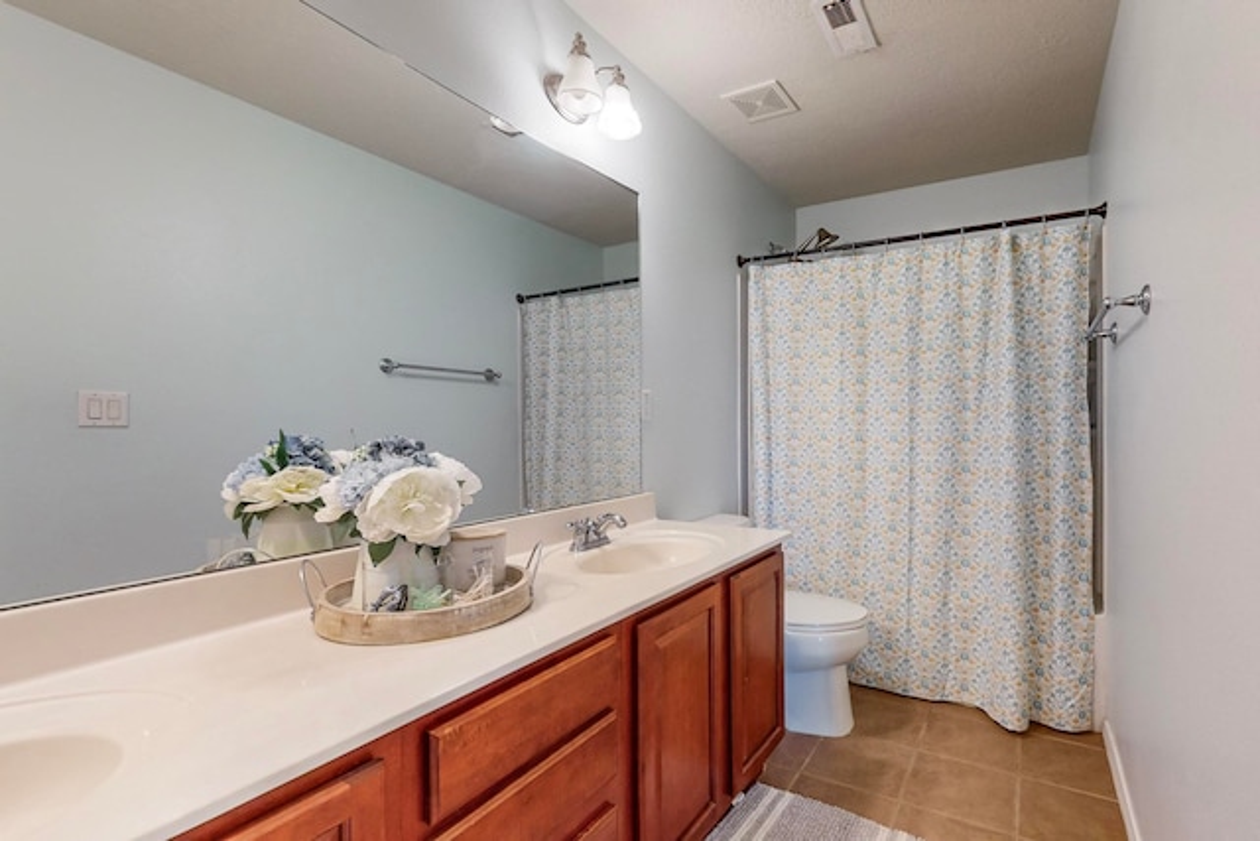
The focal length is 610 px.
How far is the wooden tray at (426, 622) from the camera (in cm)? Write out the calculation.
Opposite edges: (310, 617), (533, 600)
Real size: about 36.0 cm
Size in the image = sqrt((533 - 310)^2 + (617 - 600)^2) = 224 px
Distance = focal length * real size / size in the image = 610 * 36.0 / 224 = 98.0 cm
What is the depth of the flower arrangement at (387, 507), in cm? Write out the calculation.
Opposite edges: (456, 458), (376, 565)
Real size: about 22.1 cm
Size in the image = sqrt((456 - 376)^2 + (565 - 458)^2) = 134 px
Distance = focal length * real size / size in the image = 610 * 22.1 / 134 = 100.6 cm
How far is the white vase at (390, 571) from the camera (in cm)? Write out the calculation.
Opposite edges: (354, 575), (438, 575)
Real size: about 14.7 cm
Size in the image = 438 - 354 = 84 px
Distance = focal length * real size / size in the image = 610 * 14.7 / 84 = 106.8 cm
